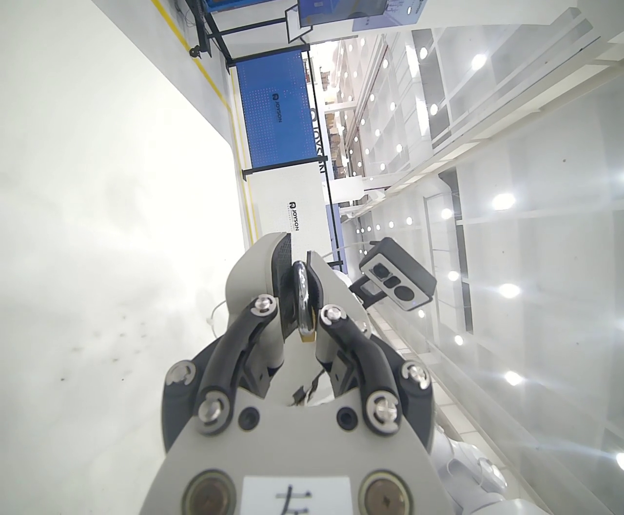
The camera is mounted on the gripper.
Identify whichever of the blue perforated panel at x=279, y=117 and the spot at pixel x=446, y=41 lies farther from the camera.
It would be the spot at pixel x=446, y=41.

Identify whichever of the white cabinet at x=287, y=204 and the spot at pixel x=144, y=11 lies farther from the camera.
It would be the white cabinet at x=287, y=204.

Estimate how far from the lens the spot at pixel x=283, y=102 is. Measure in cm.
It's roughly 281.9 cm from the lens.

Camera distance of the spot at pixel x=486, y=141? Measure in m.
About 4.430 m.

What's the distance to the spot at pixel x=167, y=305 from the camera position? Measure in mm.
313 mm from the camera.

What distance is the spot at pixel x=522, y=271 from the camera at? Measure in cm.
Looks like 408.9 cm.

